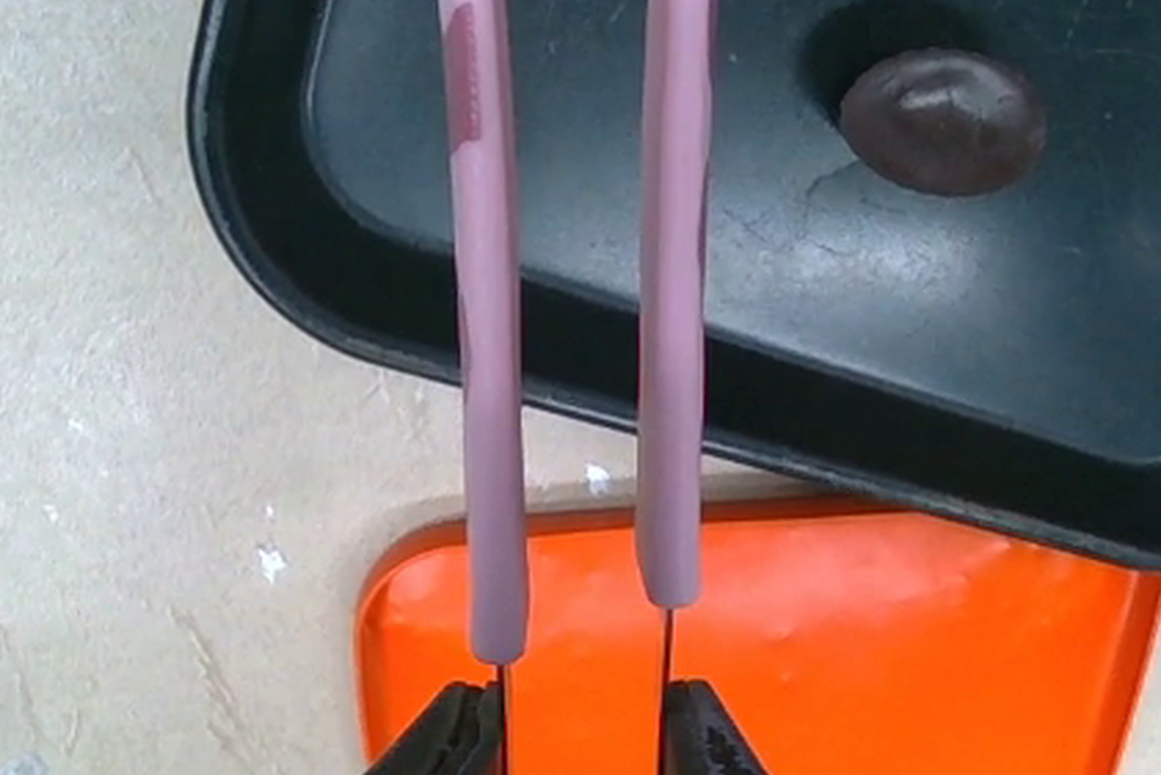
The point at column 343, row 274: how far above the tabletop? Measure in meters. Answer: 0.015 m
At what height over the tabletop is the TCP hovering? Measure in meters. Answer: 0.104 m
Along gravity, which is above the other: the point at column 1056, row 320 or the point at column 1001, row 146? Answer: the point at column 1001, row 146
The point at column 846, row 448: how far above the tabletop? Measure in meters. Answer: 0.019 m
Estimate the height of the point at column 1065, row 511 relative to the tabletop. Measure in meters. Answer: 0.019 m
